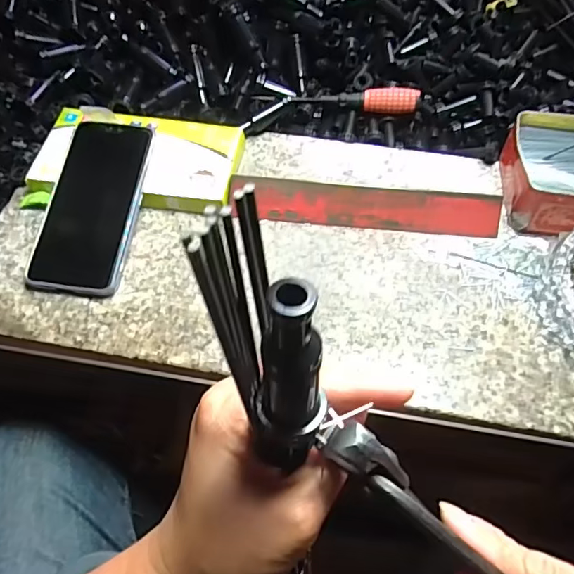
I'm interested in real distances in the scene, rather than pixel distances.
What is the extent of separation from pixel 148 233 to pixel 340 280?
17.0 centimetres

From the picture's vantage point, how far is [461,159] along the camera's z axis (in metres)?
0.492

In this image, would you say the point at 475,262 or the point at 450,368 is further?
the point at 475,262

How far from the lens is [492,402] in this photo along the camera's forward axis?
0.359 metres

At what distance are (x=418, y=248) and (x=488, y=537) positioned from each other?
263mm

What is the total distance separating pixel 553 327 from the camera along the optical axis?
0.392m

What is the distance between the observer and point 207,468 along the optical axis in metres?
0.194

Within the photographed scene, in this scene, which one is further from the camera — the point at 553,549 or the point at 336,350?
the point at 553,549

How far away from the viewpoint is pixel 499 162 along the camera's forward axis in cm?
48.2

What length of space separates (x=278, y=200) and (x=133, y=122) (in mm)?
162

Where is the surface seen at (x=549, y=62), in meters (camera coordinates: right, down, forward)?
(0.259, -0.222, 0.504)

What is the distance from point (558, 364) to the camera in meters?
0.376

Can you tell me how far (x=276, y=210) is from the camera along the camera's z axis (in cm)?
44.6

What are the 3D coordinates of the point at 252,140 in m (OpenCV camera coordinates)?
(-0.034, -0.145, 0.504)

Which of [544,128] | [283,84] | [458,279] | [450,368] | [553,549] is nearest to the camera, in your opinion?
[450,368]

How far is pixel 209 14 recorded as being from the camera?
54.0 cm

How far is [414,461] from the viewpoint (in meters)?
1.100

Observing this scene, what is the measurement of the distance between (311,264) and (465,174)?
7.29 inches

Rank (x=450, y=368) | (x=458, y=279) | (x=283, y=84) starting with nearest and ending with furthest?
(x=450, y=368) < (x=458, y=279) < (x=283, y=84)

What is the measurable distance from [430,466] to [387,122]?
814mm

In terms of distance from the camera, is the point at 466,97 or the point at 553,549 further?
the point at 553,549

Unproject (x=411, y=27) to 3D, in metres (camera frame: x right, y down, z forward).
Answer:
(0.126, -0.262, 0.515)

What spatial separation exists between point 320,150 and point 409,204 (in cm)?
11.4
